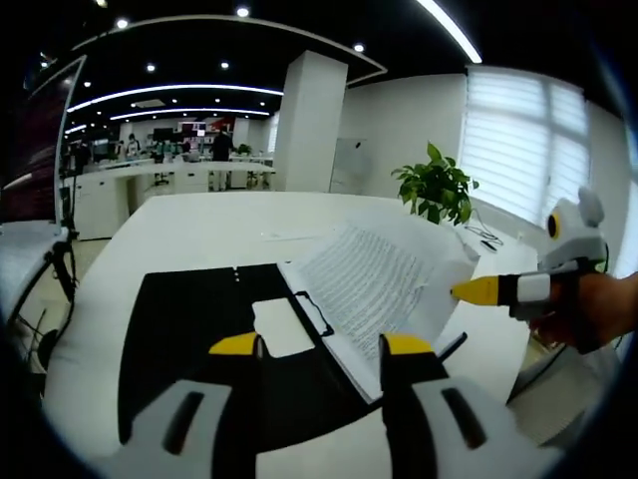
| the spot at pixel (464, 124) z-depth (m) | 1.82 |
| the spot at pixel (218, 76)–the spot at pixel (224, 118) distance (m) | 2.38 |
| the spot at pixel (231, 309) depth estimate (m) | 0.27 |
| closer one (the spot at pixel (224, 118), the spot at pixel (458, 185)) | spot at pixel (458, 185) |
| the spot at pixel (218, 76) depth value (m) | 3.20 |
